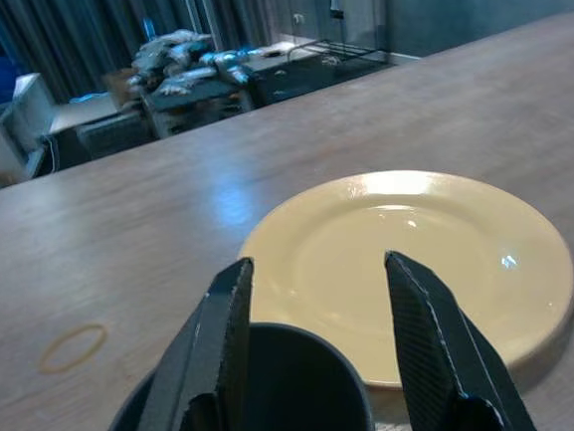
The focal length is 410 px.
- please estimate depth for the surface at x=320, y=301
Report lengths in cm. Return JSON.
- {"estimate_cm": 25.8}
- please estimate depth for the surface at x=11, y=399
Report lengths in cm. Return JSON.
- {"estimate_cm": 24.4}
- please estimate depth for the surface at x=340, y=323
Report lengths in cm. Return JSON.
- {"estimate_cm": 23.8}
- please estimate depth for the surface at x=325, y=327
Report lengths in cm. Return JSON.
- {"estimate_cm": 23.7}
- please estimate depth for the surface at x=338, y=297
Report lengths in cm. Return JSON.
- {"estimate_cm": 25.8}
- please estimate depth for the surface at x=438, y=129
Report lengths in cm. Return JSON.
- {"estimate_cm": 44.6}
